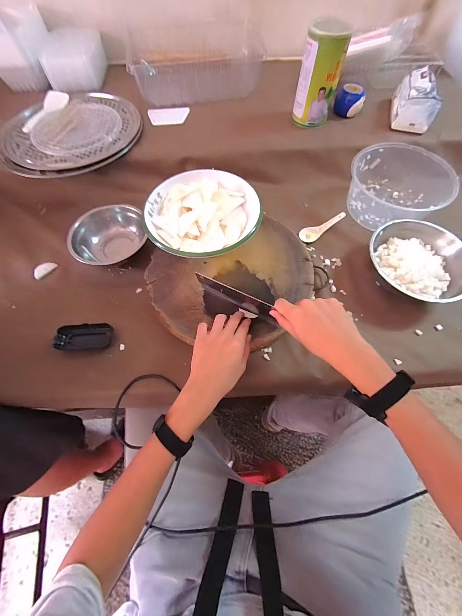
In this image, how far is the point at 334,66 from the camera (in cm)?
57.7

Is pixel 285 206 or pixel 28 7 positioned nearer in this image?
pixel 285 206

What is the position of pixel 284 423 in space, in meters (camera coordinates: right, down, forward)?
(0.184, 0.400, 0.852)

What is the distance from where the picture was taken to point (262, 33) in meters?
0.805

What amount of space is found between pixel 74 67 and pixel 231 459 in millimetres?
1318

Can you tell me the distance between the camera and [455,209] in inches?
26.99

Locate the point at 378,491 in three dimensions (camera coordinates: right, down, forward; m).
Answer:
(0.250, 0.312, 0.420)

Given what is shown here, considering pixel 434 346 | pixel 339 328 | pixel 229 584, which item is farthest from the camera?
pixel 434 346

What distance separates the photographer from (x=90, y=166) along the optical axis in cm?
62.2

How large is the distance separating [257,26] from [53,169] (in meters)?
0.799

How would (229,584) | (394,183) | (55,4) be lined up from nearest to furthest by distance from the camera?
1. (229,584)
2. (394,183)
3. (55,4)

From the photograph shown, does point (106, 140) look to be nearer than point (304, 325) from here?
No

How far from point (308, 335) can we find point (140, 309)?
35.0cm

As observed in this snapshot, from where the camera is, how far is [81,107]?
0.713 metres

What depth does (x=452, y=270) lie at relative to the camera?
0.536 metres

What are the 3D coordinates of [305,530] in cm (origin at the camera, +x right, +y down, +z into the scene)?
(12.6, 37.7, 41.7)

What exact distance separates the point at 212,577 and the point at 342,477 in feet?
0.856

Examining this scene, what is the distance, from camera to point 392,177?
2.250 feet

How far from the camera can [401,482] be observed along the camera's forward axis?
16.27 inches

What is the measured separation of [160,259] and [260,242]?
232 mm

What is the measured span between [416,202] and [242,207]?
1.592 feet

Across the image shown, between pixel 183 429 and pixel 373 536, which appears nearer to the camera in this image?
pixel 183 429

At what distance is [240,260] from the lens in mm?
549
